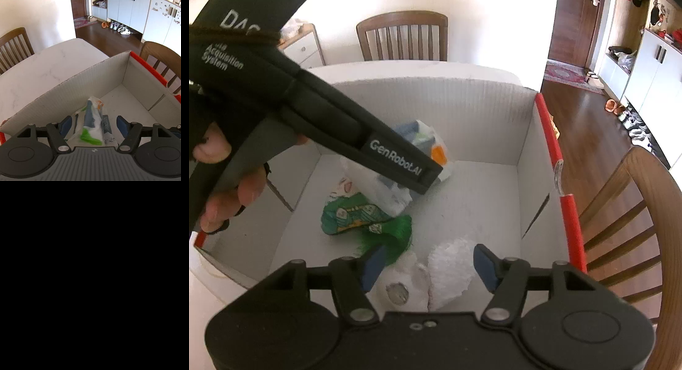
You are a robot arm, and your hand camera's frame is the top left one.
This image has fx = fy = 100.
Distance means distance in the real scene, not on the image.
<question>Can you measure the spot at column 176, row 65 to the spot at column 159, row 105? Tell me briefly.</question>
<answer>Roughly 27.3 centimeters in a straight line.</answer>
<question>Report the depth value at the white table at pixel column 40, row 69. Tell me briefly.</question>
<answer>Roughly 30.7 centimeters from the viewpoint.</answer>
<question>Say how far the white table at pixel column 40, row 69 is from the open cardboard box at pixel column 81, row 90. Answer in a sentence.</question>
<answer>I'd say 20.9 centimeters.</answer>
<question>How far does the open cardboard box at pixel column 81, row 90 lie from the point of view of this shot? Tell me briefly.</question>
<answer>Close to 17.7 centimeters.</answer>
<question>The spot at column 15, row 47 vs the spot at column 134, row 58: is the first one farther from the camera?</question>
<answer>yep</answer>
